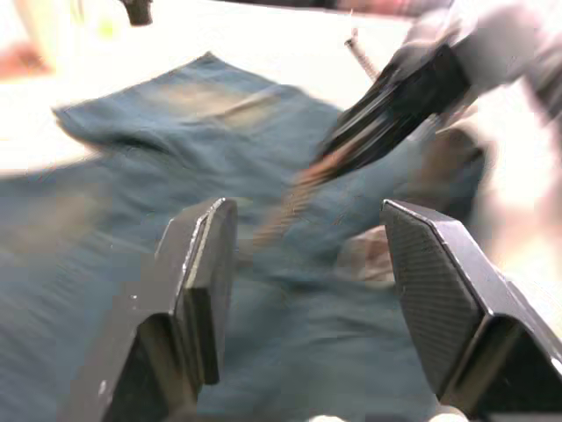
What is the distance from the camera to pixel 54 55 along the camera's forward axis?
522 millimetres

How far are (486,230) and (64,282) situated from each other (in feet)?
1.089

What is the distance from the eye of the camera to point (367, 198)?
0.998 ft

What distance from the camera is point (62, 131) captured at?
421 mm

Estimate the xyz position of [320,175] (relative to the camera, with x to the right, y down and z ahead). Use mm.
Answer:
(25, -21, 215)

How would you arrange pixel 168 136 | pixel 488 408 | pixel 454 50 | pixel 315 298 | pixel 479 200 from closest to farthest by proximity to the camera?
pixel 488 408, pixel 454 50, pixel 315 298, pixel 479 200, pixel 168 136

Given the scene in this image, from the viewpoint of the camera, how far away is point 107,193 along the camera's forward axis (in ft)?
1.052

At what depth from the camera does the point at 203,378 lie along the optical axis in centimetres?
6.8

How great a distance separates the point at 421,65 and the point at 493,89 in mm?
45

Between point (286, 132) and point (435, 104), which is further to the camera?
point (286, 132)

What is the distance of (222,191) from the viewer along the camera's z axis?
0.329m

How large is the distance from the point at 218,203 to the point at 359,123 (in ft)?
0.483

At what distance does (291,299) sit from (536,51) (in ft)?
0.664

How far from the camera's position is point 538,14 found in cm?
17.1

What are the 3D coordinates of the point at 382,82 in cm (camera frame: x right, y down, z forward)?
(6.1, -7.5, 20.5)

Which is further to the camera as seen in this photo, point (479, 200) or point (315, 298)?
point (479, 200)

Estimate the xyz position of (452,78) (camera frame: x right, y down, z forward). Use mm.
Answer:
(99, -75, 196)

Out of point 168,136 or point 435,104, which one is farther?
point 168,136

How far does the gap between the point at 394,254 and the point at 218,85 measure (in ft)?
1.544

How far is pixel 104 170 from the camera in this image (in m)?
0.355

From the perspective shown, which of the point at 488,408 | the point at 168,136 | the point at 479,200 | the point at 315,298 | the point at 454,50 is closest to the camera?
the point at 488,408

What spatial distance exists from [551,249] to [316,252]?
0.185 m

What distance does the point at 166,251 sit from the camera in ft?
0.215
